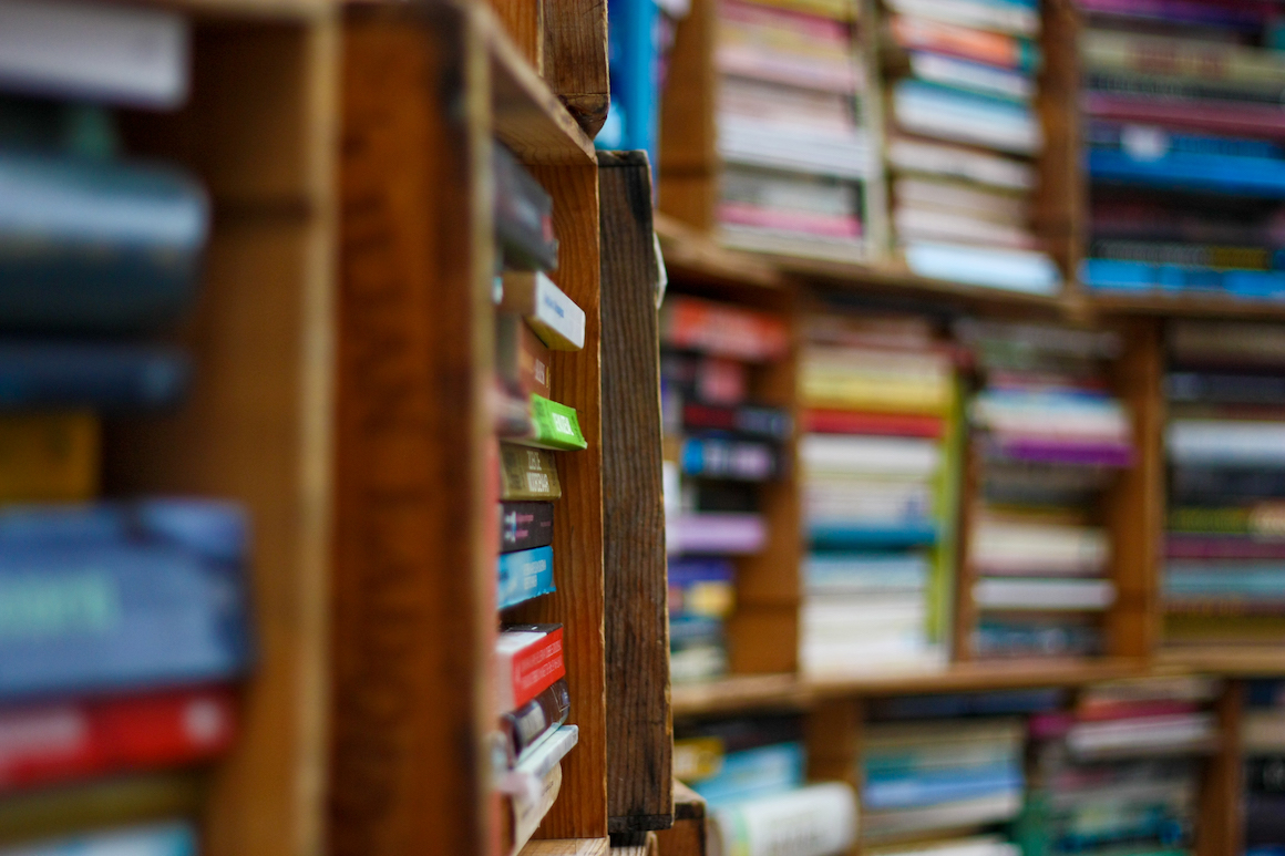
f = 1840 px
**Question:** How much length does the thick book near x=1042, y=594 have?
**Answer:** 0.19 m.

**Question:** how long is the book near x=985, y=266 actually, not in the image
**Answer:** 0.20 m.

**Question:** How long is the blue book spine near x=939, y=786 from one end to the other?
**Answer:** 0.20 m.

**Question:** Based on this photo, what's the distance between the blue book spine near x=939, y=786 and the thick book near x=1042, y=594?
**Answer:** 0.30 m.

